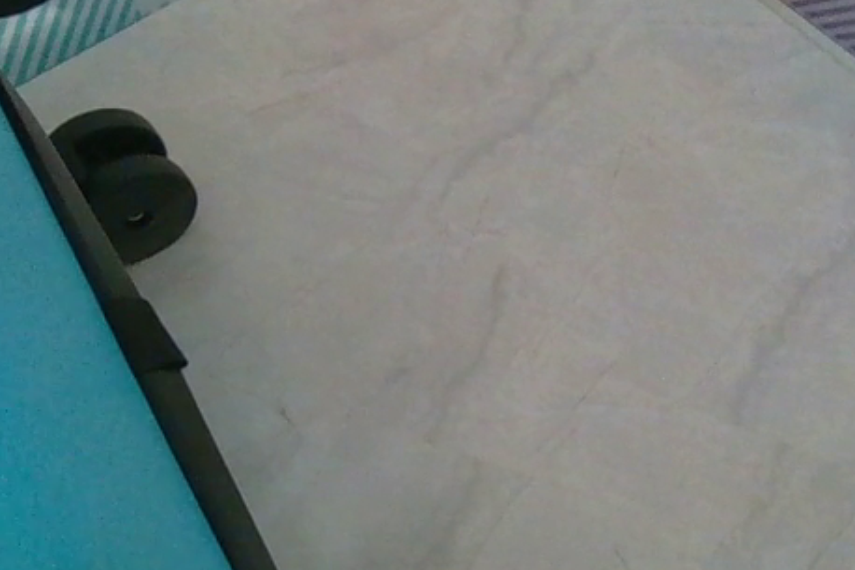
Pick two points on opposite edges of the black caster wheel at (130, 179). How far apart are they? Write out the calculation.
Real size ≈ 6.4 cm
Edge pixels: (91, 113), (169, 243)
Apparent size = √((169 − 91)² + (243 − 113)²) = 152 px
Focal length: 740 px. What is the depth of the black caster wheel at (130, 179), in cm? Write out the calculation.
Depth = focal length × real size / apparent size = 740 × 6.4 / 152 = 31.2 cm
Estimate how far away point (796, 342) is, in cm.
34.3
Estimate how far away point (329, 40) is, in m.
0.402
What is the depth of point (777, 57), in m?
0.410
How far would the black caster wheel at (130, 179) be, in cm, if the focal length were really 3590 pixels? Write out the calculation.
Depth = focal length × real size / apparent size = 3590 × 6.4 / 152 = 151.2 cm
